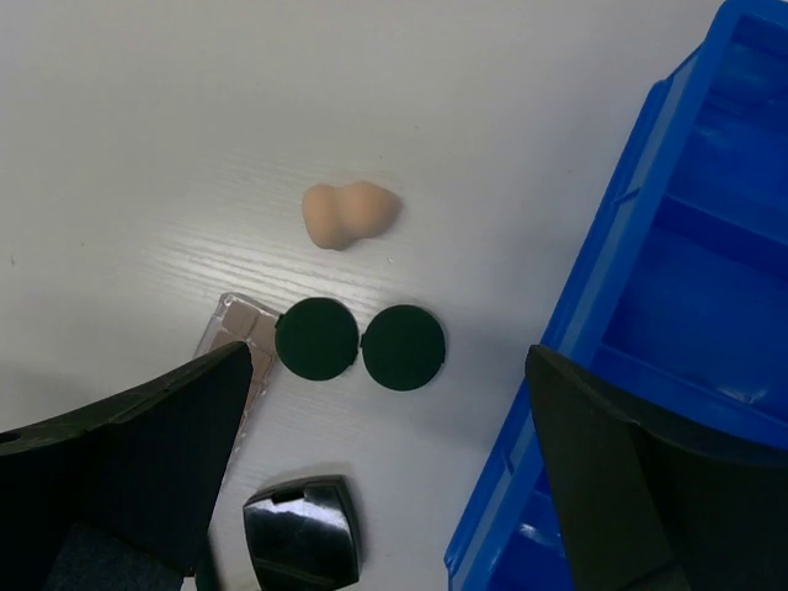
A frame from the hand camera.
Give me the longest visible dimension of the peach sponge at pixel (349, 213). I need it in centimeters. 6.2
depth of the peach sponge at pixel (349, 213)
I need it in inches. 11.3
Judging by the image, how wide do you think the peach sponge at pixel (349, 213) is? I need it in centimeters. 3.7
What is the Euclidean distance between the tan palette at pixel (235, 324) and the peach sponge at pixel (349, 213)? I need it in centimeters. 10.3
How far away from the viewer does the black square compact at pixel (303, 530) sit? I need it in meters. 0.296
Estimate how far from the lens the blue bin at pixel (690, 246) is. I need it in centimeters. 29.5
